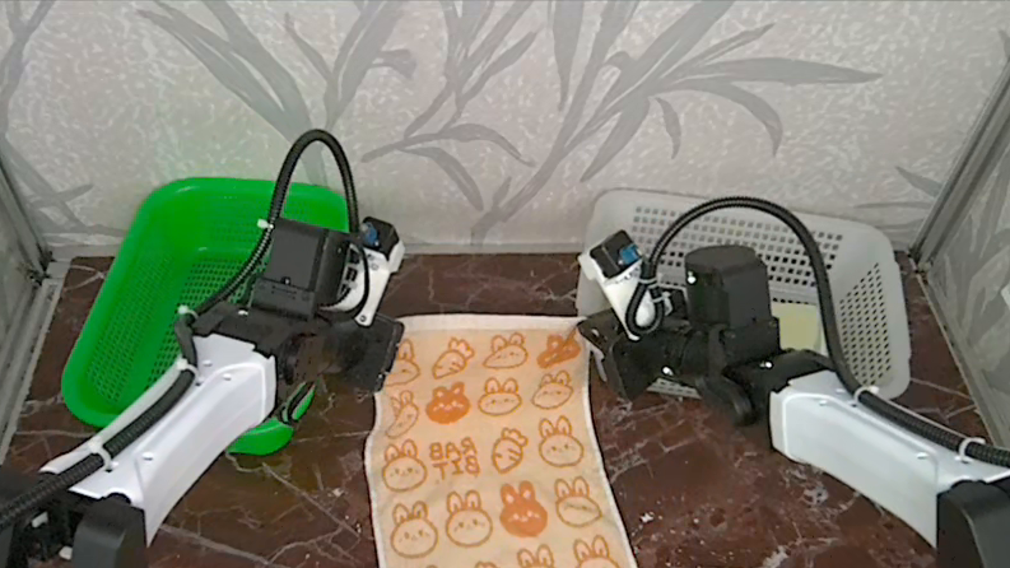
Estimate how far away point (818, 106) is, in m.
1.13
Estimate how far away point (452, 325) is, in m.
0.95
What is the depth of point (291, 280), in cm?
72.8
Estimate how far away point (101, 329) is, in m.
1.05
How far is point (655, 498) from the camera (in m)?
1.01
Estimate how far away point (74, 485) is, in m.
0.51
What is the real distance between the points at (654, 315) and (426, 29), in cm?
43.4
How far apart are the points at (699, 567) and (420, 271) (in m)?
0.51
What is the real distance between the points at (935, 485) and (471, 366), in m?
0.51
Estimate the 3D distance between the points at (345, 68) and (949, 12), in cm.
67.2
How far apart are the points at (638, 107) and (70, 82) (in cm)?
66.6
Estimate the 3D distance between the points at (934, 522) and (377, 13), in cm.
75.9
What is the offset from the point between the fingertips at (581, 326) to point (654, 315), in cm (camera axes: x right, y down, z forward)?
4.9, -0.9, -10.9
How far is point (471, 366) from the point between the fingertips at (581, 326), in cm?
12.1
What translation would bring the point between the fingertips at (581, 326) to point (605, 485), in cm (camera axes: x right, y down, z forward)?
3.5, 17.1, 6.1
